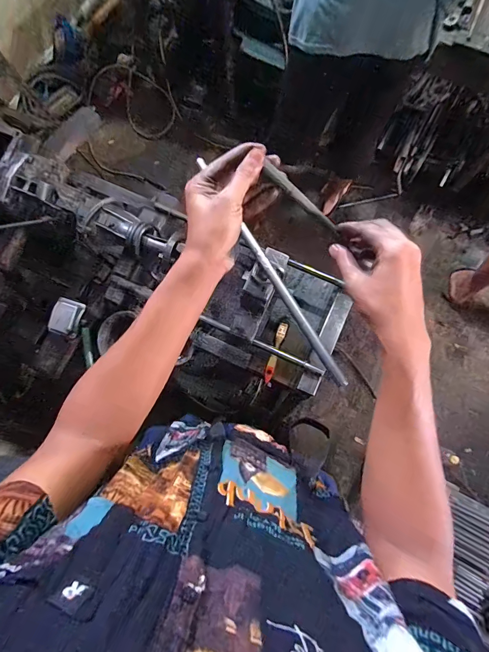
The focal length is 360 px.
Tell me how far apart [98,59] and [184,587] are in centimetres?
221.7

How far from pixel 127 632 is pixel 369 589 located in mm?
193

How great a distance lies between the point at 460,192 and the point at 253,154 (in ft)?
5.091

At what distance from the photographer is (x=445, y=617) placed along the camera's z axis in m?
0.276

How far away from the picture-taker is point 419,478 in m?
0.350

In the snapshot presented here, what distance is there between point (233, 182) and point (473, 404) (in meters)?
1.523

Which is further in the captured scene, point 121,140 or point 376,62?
point 121,140

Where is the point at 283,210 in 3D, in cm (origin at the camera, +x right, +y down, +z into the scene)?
(16.7, -49.4, 153.5)

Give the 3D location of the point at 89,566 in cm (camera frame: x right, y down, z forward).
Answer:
(-10.0, 15.4, 23.0)

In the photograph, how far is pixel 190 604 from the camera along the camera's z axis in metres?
0.224

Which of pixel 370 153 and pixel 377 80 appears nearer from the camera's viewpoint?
pixel 377 80

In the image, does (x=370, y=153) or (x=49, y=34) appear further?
(x=49, y=34)

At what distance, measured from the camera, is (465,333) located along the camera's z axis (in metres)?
1.537

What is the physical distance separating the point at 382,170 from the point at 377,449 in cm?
151.5

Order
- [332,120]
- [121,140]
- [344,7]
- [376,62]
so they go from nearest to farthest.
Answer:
[344,7] < [376,62] < [332,120] < [121,140]

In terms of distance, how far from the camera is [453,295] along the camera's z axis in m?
1.528

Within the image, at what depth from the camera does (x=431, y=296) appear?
5.305 ft

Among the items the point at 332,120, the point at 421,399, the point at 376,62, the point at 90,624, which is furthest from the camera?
the point at 332,120

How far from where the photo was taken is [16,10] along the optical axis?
1557 millimetres

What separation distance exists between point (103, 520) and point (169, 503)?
5.4 centimetres

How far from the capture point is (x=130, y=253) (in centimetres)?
80.6

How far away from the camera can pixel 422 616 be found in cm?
27.7

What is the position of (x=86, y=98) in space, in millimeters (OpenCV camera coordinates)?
(-758, -1091, 1718)
